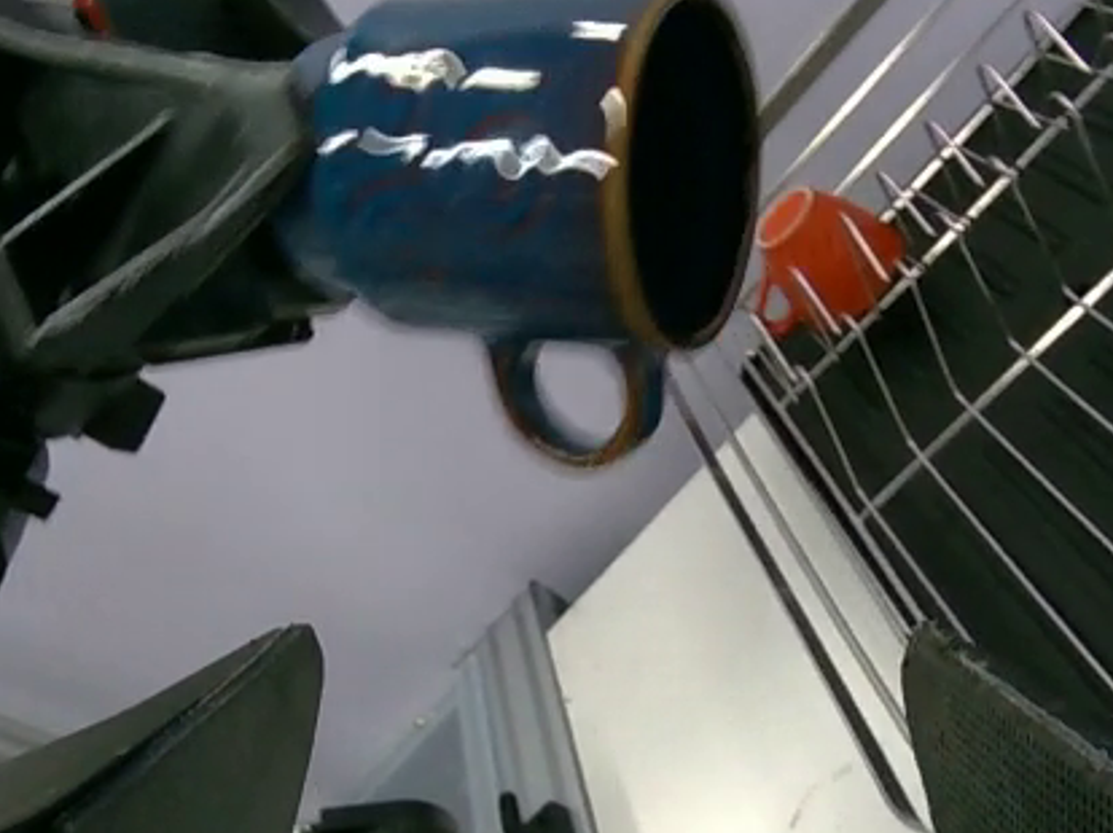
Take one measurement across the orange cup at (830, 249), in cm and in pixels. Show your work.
Physical span ≈ 6.1 cm
Endpoints: (830, 194), (830, 318)
Apparent span = 318 - 194 = 124 px
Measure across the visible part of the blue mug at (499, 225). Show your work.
Physical span ≈ 8.7 cm
Endpoints: (275, 225), (751, 225)
Apparent span = 751 - 275 = 476 px
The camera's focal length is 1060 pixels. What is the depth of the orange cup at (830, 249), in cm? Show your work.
Distance = focal length × physical span / apparent span = 1060 × 6.1 / 124 = 52.1 cm
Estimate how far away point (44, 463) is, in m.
0.340
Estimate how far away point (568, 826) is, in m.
0.593
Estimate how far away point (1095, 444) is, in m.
0.401
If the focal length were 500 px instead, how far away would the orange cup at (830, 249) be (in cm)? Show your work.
Distance = focal length × physical span / apparent span = 500 × 6.1 / 124 = 24.6 cm
